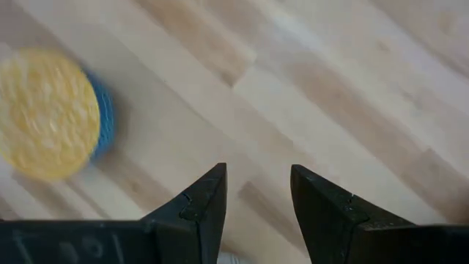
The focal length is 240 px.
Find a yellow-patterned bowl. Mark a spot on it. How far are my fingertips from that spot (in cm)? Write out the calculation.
Where the fingertips would meet: at (260, 174), depth ≈ 10.9 cm
Yellow-patterned bowl: at (49, 108), depth ≈ 22.9 cm
Ahead = object depth - fingertip depth = 22.9 - 10.9 = 12.0 cm
Right of the fingertips ≈ -19.4 cm
Down from the fingertips ≈ -4.3 cm
Total distance = √(ahead² + right² + down²) = √(12.0² + (-19.4)² + (-4.3)²) = 23.2 cm
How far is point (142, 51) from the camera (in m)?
0.265
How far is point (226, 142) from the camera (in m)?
0.267
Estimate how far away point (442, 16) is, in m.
0.236
